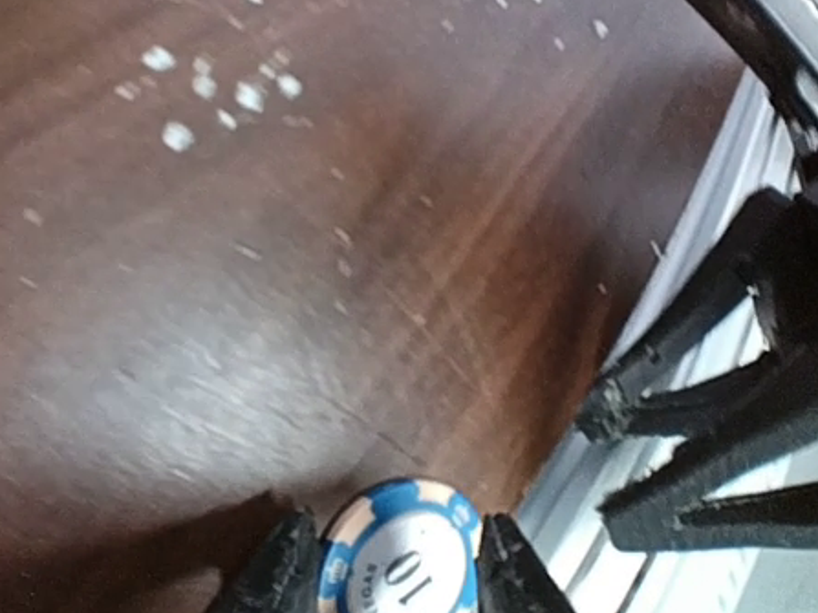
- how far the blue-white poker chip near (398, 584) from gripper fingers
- 1.6 cm.
